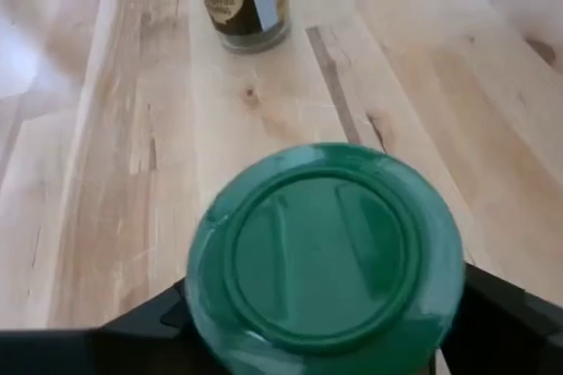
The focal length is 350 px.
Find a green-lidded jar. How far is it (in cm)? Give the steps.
Pixel: (323, 281)
Opposite edges: (188, 267), (463, 267)
Apparent size = 463 - 188 = 275 px
Physical size: about 5.5 cm
Depth = focal length * physical size / apparent size = 350 * 5.5 / 275 = 7.0 cm
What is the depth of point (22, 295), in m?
0.184
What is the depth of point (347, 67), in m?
0.239
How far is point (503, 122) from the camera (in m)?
0.196
